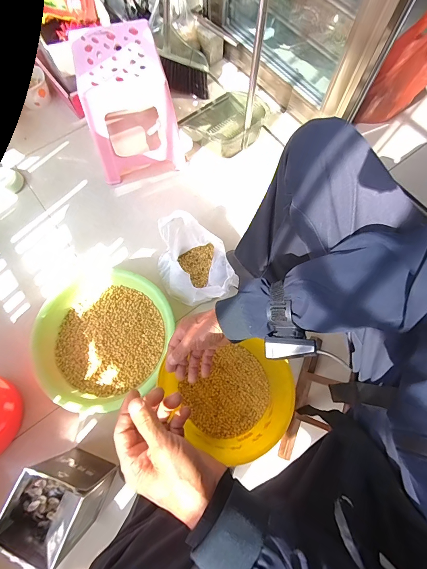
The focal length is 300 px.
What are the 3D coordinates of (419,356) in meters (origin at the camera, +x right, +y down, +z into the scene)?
(0.191, 0.067, 0.276)

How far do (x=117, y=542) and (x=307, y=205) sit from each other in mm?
472

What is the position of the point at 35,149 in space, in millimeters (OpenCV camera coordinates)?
(-598, -456, 999)

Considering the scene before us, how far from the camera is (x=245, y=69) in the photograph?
1.098 m

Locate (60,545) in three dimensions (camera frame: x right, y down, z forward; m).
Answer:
(-0.261, 0.446, 0.506)

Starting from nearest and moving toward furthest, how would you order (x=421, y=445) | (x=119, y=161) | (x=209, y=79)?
(x=421, y=445) → (x=119, y=161) → (x=209, y=79)

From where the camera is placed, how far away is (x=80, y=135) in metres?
1.036

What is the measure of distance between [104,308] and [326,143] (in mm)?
626

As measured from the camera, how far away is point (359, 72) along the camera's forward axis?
90.5 cm

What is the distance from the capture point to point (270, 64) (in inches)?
39.60

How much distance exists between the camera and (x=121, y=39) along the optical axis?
79.5 centimetres

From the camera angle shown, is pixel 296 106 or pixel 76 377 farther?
pixel 296 106

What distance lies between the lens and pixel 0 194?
93.4 cm

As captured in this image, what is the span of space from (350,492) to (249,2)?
1.469 meters

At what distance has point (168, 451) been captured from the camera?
0.273 metres

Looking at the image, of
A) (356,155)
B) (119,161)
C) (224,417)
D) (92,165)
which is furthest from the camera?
(92,165)

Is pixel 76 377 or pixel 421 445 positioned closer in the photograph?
pixel 421 445

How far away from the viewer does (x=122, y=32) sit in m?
0.799

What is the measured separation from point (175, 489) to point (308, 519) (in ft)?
0.426

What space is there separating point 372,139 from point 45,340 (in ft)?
4.151

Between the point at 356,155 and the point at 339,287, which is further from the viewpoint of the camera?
the point at 356,155

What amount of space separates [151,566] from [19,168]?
3.640 ft

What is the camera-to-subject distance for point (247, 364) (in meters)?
0.747
